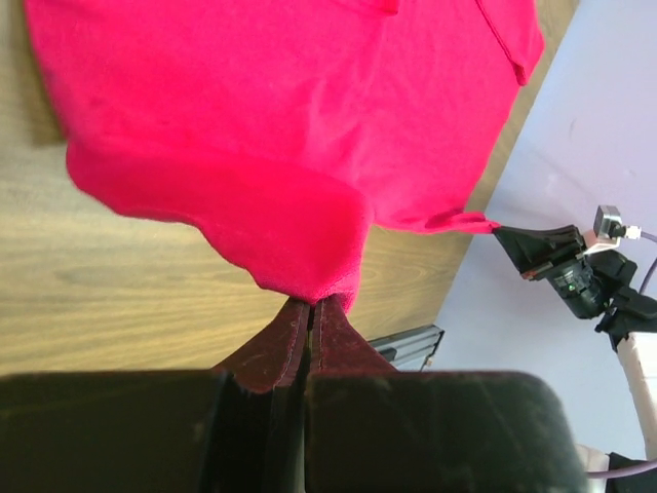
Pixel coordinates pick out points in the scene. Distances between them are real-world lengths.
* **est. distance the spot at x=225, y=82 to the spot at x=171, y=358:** 21.7 cm.
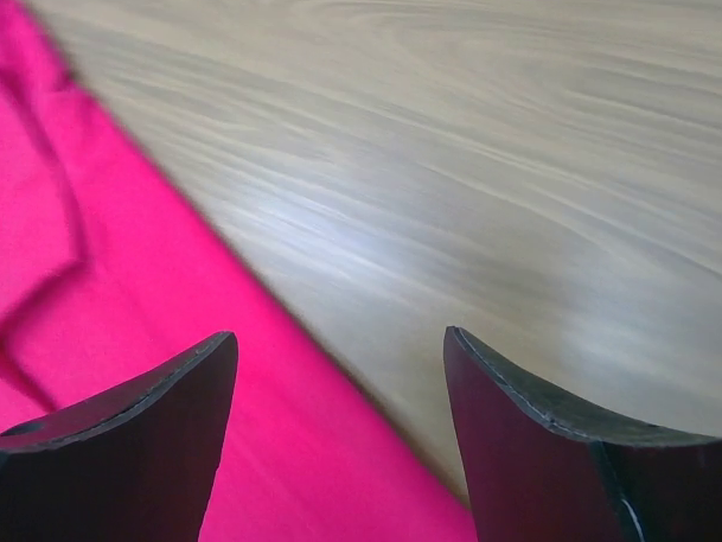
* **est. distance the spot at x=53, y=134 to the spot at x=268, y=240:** 18.4 cm.
